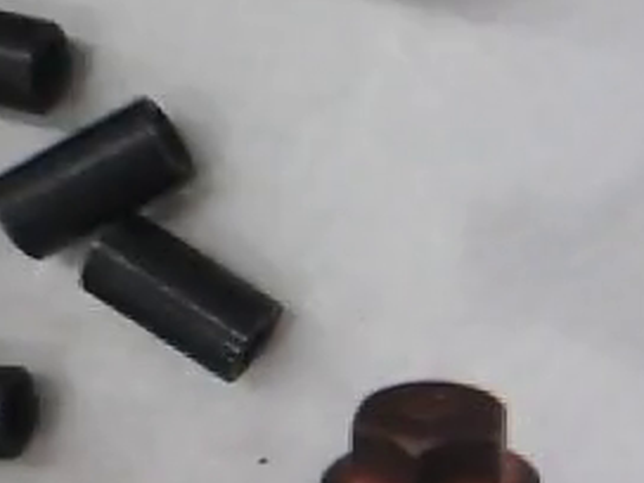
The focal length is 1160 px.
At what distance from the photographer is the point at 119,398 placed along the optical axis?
18.6 centimetres

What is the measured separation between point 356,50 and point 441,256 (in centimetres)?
3.3

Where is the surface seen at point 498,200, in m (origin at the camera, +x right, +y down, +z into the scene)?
(0.026, -0.006, 0.173)

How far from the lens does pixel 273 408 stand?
0.182 metres

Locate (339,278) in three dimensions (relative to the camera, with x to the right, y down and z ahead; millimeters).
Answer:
(3, 6, 177)

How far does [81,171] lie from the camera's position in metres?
0.180

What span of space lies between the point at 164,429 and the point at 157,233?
3.1 cm

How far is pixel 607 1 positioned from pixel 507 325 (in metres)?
0.050

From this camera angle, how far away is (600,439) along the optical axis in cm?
17.3

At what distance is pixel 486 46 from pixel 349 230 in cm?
3.4

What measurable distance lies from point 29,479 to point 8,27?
0.233 ft

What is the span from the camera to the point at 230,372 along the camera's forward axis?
0.181 m

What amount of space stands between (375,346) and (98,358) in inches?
1.72

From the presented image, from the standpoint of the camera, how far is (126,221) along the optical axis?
0.184 metres

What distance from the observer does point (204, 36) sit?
0.583 feet

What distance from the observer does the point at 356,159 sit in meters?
0.175

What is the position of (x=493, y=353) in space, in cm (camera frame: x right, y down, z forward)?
(2.6, 1.7, 17.5)

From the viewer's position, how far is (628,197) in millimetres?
170
